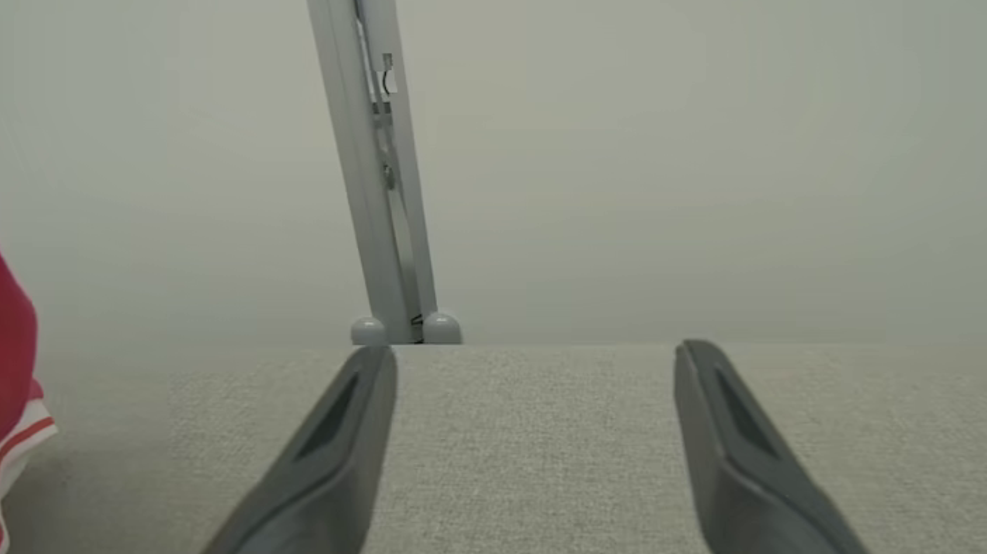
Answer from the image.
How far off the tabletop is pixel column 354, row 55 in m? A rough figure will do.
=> approx. 0.15 m
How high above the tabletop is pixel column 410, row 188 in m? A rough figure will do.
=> approx. 0.02 m
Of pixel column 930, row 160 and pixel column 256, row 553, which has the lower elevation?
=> pixel column 930, row 160
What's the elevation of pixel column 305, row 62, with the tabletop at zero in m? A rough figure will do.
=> approx. 0.14 m
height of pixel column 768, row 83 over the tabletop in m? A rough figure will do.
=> approx. 0.12 m
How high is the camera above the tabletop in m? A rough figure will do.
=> approx. 0.19 m
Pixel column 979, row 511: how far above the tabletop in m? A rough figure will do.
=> approx. 0.00 m
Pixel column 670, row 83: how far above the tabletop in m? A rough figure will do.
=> approx. 0.12 m
